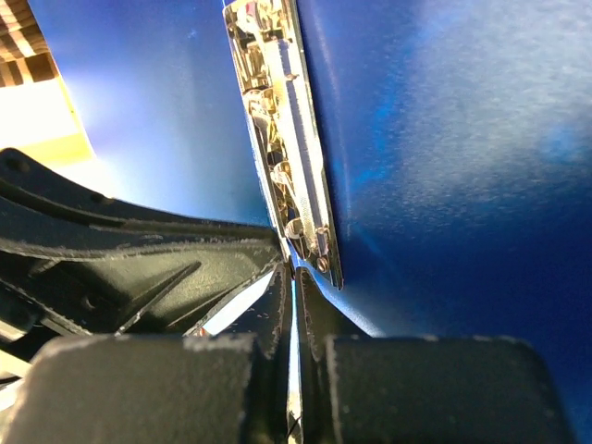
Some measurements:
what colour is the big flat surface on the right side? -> blue
Which of the spot at pixel (270, 325) and the spot @ (281, 139) is the camera farther from? -> the spot @ (281, 139)
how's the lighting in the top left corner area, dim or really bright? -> really bright, partly blown out
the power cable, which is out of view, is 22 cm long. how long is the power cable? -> the power cable is 22 cm long.
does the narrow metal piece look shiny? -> yes, it does
